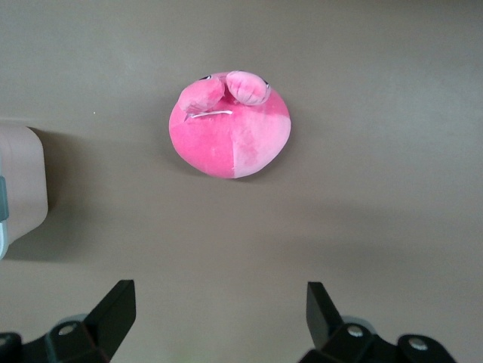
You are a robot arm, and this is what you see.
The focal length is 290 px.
| fingertip-to-toy at (231, 128) distance | 255 millimeters |
